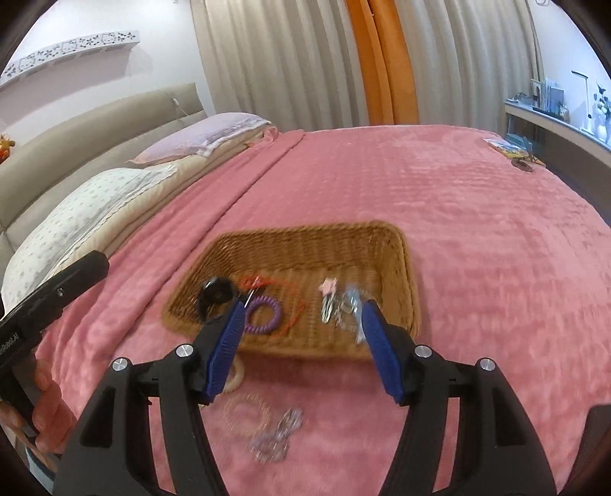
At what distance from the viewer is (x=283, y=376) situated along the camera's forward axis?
0.730 ft

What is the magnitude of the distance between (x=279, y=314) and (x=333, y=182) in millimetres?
422

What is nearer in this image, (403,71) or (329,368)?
(329,368)

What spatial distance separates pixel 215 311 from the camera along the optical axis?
0.29 metres

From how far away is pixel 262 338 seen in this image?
0.20 meters

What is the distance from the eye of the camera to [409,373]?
6.9 centimetres

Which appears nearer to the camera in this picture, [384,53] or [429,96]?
[384,53]

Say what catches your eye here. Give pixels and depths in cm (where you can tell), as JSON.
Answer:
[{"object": "headboard", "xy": [96, 126]}, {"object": "pink star", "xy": [328, 287], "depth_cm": 27.8}, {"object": "clear pink bracelet", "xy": [246, 416]}, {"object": "purple coil tie", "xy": [264, 313]}, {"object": "shallow wicker tray", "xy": [305, 243], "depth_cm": 33.3}]

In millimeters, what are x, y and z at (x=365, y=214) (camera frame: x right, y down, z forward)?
(112, -64, 424)

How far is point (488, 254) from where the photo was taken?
0.910ft

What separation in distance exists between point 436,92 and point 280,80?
127.3 cm

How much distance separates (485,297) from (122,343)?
0.54 meters

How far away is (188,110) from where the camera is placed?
1.30 m

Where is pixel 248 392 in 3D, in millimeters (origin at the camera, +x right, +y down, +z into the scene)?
(-60, 153, 211)

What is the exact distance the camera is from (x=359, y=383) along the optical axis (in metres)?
0.20

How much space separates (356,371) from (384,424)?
0.213 ft

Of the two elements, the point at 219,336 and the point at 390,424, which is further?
the point at 390,424

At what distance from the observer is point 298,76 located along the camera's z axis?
153.5 centimetres
